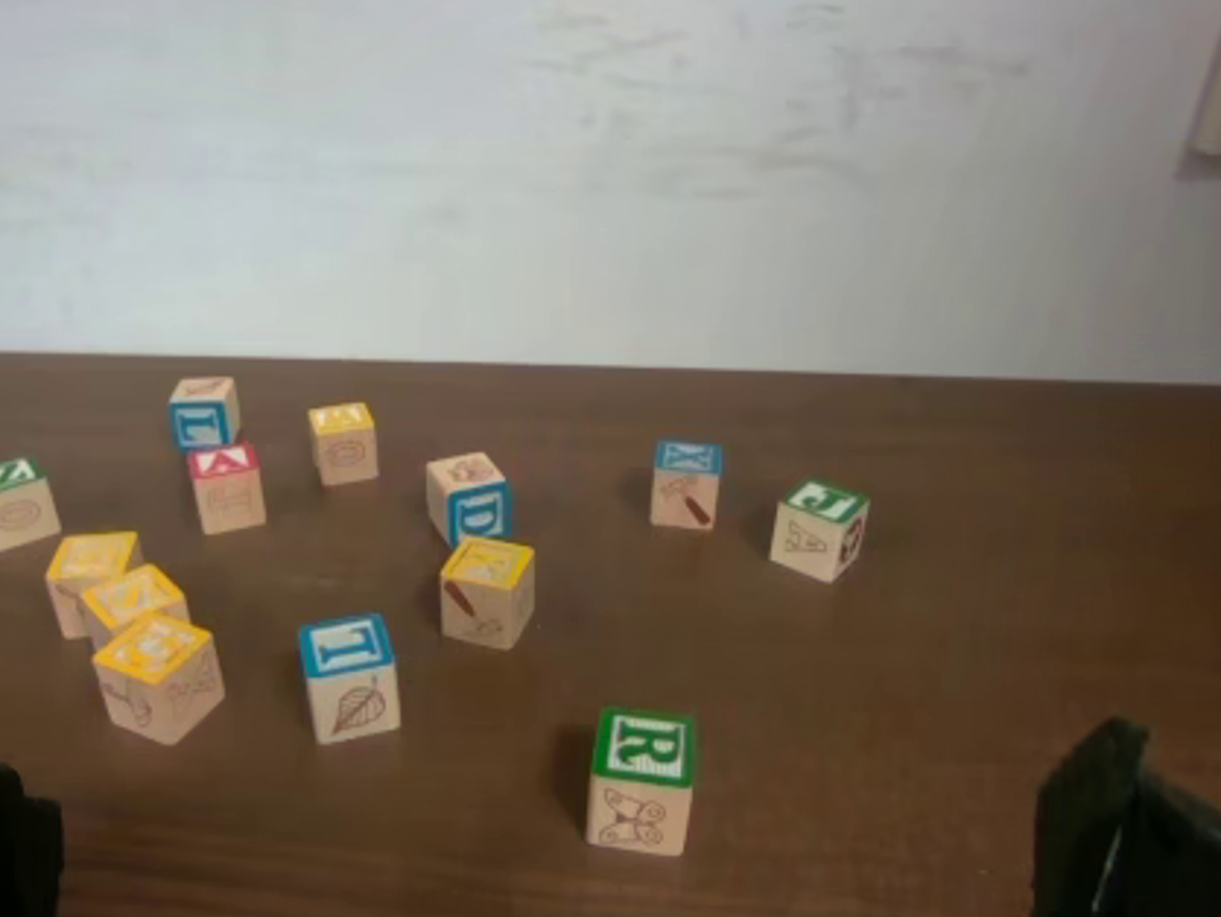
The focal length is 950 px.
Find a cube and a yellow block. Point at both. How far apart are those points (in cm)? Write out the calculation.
Cube: pixel (346, 649), depth ≈ 33.4 cm
Yellow block: pixel (489, 565), depth ≈ 37.9 cm
Gap across the image ≈ 5.6 cm
Depth gap = 37.9 - 33.4 = 4.5 cm
Distance = sqrt(gap across the image^2 + depth gap^2) = sqrt(5.6^2 + 4.5^2) = 7.2 cm
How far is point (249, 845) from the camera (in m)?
0.300
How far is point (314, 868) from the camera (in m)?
0.292
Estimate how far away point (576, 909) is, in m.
0.279
